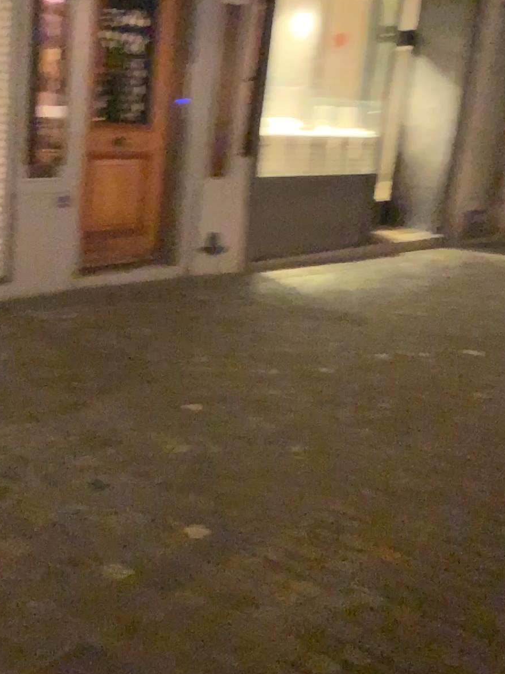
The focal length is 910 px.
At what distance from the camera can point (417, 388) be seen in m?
5.01

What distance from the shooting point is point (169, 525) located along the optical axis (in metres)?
3.11

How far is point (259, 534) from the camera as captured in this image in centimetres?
313

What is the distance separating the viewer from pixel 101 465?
11.5 feet

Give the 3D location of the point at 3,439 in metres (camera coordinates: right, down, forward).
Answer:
(-0.99, 0.41, 3.58)

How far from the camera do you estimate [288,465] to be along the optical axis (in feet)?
12.3

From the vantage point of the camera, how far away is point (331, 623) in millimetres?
2613

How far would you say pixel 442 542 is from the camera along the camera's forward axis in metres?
3.21

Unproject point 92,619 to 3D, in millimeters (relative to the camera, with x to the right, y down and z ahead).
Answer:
(-441, 778, 2490)

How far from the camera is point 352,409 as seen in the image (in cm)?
452

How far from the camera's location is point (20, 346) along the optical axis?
15.5 feet

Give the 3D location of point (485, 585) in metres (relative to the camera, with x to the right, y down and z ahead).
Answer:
(0.74, 0.79, 2.94)
